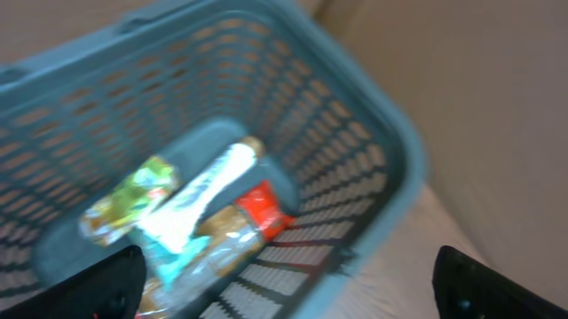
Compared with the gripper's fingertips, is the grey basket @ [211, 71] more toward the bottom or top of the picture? Top.
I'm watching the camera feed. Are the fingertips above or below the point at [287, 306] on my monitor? Above.
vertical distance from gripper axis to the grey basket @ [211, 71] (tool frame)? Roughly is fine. Up by 1 cm.
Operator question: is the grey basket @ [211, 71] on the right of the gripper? No.
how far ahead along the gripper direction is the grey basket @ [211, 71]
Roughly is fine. 33 cm.
